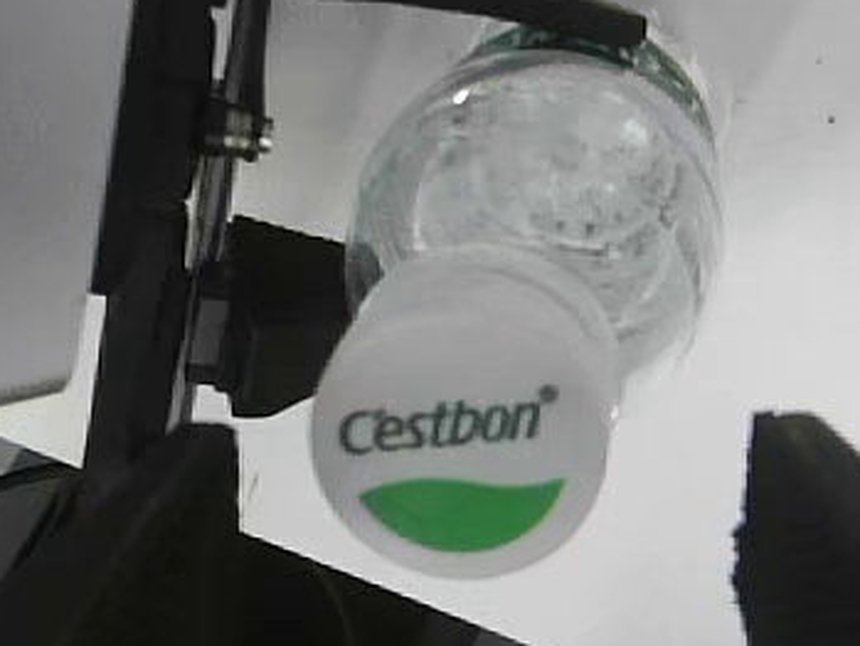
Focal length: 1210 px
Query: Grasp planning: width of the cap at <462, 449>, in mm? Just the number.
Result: 29
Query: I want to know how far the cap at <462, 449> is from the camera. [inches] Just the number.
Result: 4.8
